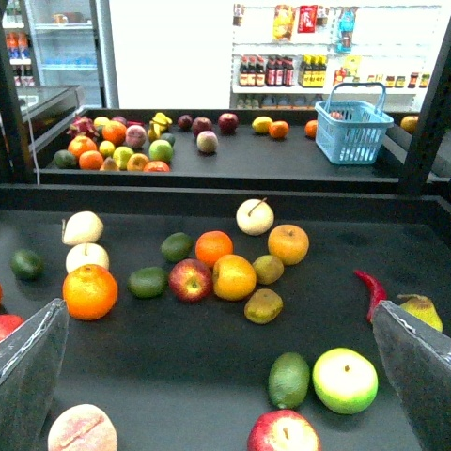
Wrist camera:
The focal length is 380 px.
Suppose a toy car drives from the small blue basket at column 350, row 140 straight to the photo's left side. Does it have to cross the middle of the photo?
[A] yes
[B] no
[A] yes

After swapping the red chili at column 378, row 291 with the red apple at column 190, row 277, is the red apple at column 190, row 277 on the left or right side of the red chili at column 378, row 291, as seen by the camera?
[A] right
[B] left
[A] right

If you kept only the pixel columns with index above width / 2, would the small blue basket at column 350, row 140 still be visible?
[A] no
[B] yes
[B] yes

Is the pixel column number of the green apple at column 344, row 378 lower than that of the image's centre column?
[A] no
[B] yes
[A] no

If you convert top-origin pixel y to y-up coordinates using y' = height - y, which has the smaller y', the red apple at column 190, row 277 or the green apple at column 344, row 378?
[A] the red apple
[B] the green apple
[B] the green apple

